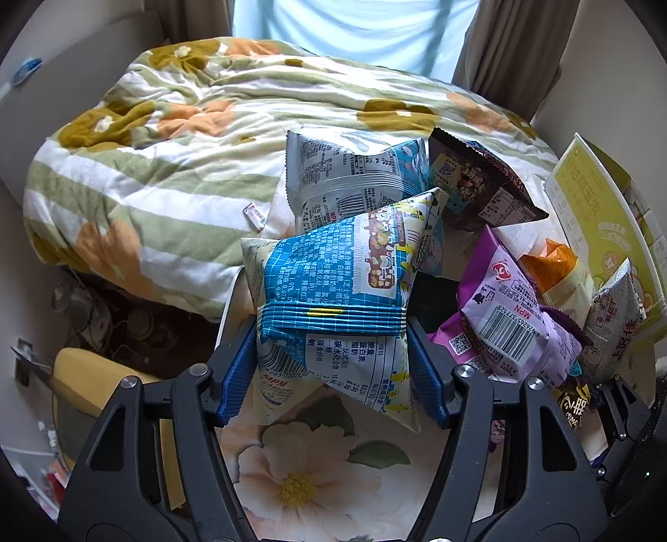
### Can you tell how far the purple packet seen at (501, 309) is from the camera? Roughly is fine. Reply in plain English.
Somewhere near 0.11 metres.

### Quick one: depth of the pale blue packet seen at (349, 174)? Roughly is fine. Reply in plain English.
I'd say 0.15 metres.

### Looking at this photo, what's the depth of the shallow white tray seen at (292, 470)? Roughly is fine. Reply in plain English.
0.12 metres, roughly.

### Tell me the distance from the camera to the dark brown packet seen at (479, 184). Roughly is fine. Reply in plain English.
The depth is 0.18 metres.

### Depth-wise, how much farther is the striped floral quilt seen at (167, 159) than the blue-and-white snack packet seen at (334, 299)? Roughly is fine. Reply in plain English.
Just about 0.41 metres.

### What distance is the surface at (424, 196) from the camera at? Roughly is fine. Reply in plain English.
Estimated at 0.13 metres.

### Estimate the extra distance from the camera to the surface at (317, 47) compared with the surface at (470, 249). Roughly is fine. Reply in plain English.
Just about 0.80 metres.

